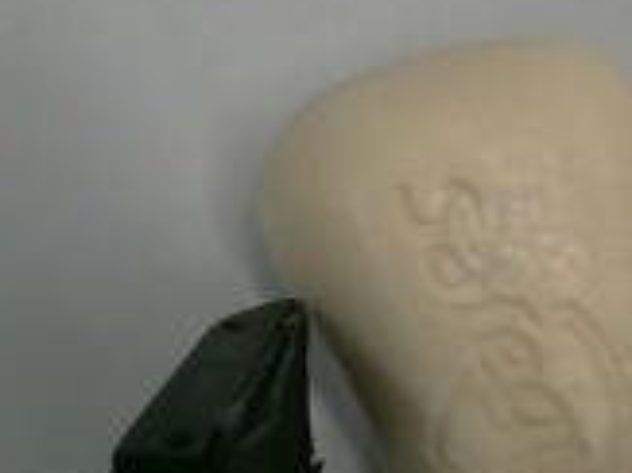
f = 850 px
Please determine how far apart pixel <29, 389> and pixel <350, 203> are.
[A] 0.06 meters
[B] 0.09 meters
A

Not the pixel distance, the real one: how far is pixel <327, 29> from pixel <250, 343>?
[A] 0.04 meters
[B] 0.07 meters
B

is pixel <350, 203> more distant from the lens than pixel <327, 29>
[A] Yes
[B] No
B

What depth would a depth sensor at the camera report for pixel <250, 343>?
[A] 0.09 meters
[B] 0.15 meters
[C] 0.03 meters
[D] 0.05 meters
A

Assess if pixel <595, 300> is at a larger distance from the camera than pixel <29, 389>.
[A] Yes
[B] No
B

How far back from the lens is pixel <188, 29>?
[A] 0.08 meters
[B] 0.05 meters
[C] 0.03 meters
[D] 0.14 meters
D

What's the camera's distance to pixel <63, 366>?
[A] 0.29 meters
[B] 0.20 meters
[C] 0.13 meters
[D] 0.09 meters
C

